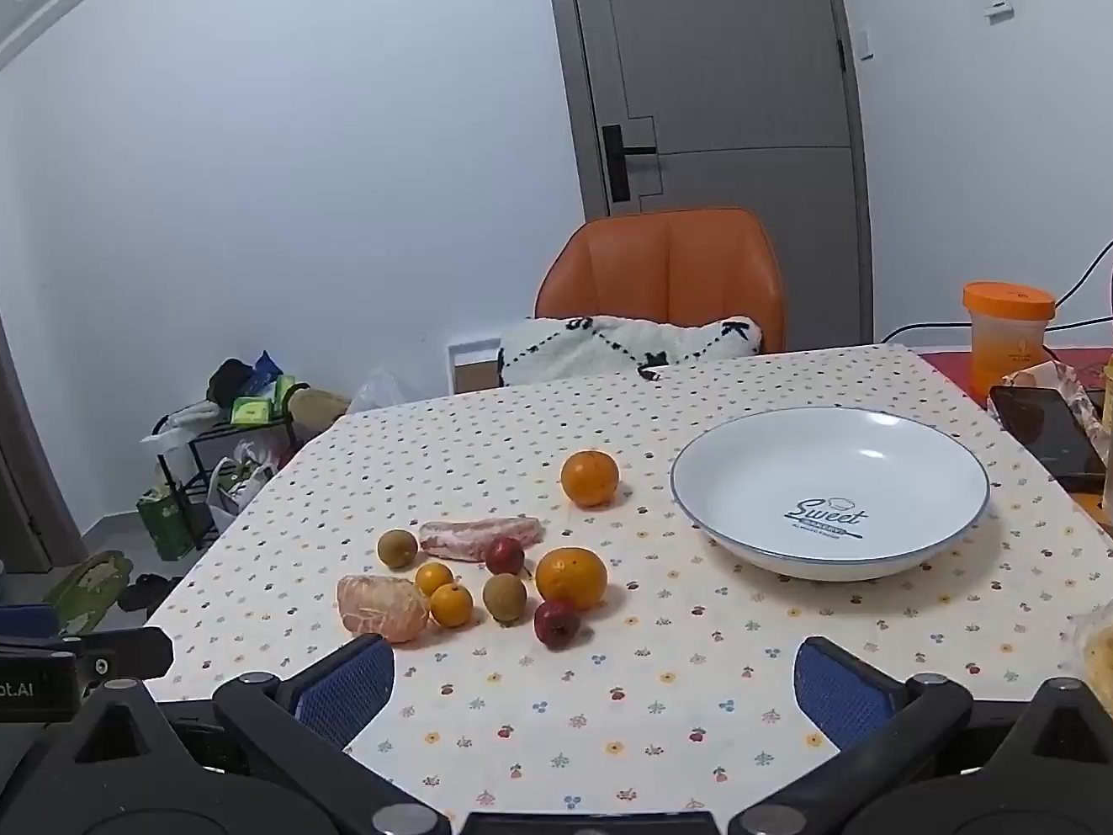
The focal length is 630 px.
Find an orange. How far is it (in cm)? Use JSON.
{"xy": [570, 577], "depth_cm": 33.5}
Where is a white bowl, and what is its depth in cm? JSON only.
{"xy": [813, 492], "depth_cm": 41.6}
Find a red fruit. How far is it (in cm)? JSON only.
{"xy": [556, 622], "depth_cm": 32.0}
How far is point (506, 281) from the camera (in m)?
1.844
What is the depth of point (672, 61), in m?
1.514
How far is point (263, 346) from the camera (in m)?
1.919
